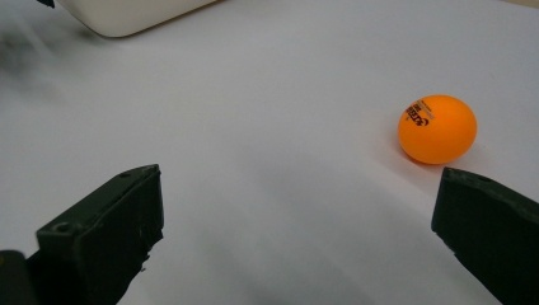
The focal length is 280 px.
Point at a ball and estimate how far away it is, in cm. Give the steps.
Position in the image: (437, 127)
Opposite edges: (437, 94), (437, 164)
Apparent size = 164 - 94 = 70 px
True size ~ 3.9 cm
Distance from the camera = focal length * true size / apparent size = 280 * 3.9 / 70 = 15.6 cm
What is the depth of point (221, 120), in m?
0.204
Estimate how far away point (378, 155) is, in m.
0.173
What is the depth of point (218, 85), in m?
0.232
